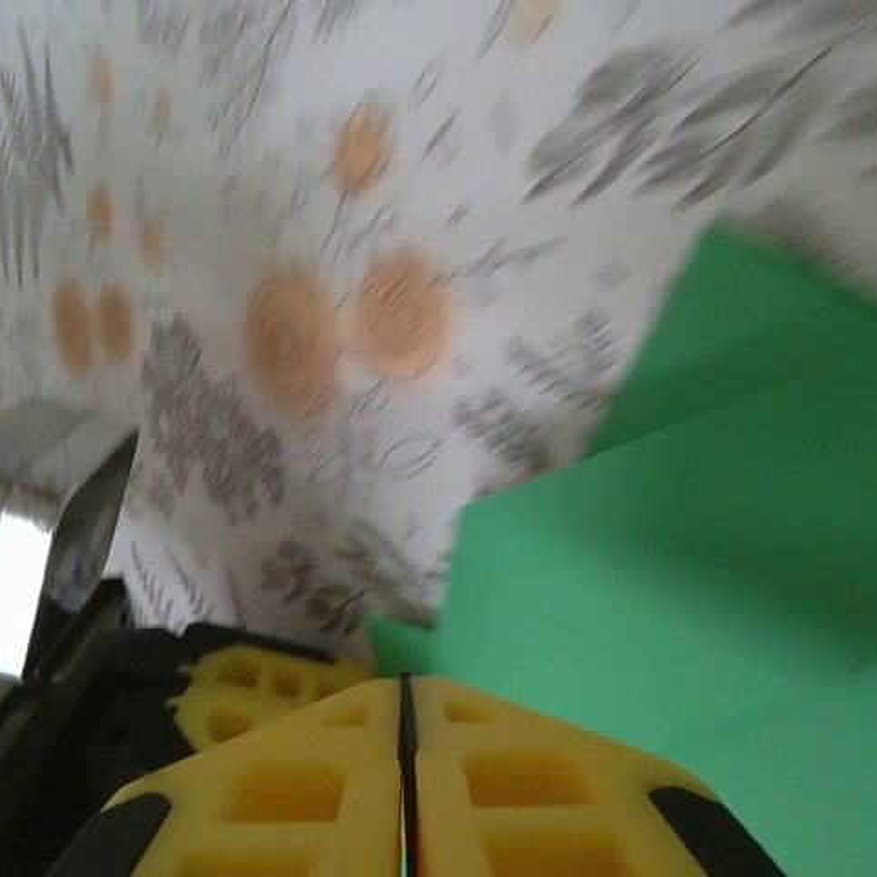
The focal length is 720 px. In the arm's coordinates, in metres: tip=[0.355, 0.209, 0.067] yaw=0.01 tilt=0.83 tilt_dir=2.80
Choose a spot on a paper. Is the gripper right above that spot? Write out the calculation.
Paper: at (720, 549)
Where the gripper would land: (610, 595)
Offset right in the image ≈ 0.019 m
Offset up in the image ≈ 0.013 m
Image right, in the arm's axes = (cos(yaw), sin(yaw)) = (cos(0.01), sin(0.01)) = (1.000, 0.010)
Image up, in the arm's axes = (-sin(yaw), cos(yaw)) = (-0.010, 1.000)
Move = offset right × image right + offset up × image up = 0.019 × (1.000, 0.010) + 0.013 × (-0.010, 1.000) = (0.019, 0.013) m
Goal = tip + move = (0.355, 0.209) + (0.019, 0.013) = (0.374, 0.222) m
Distance to move = √(0.019² + 0.013²) = 0.023 m
Lined up (within 0.02 m)? 0.023 ≥ 0.02, so no
